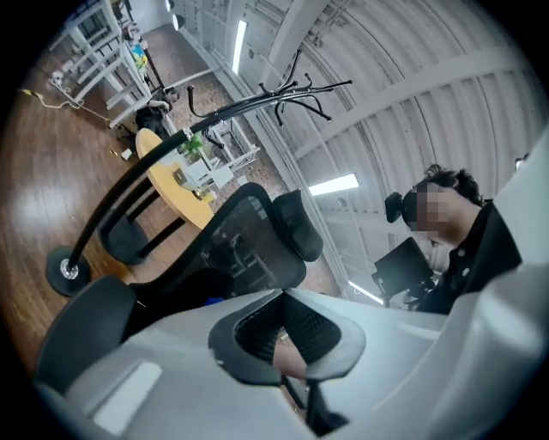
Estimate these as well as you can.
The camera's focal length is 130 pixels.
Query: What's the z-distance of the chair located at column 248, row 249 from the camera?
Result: 43 centimeters
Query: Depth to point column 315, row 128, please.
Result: 177 centimeters
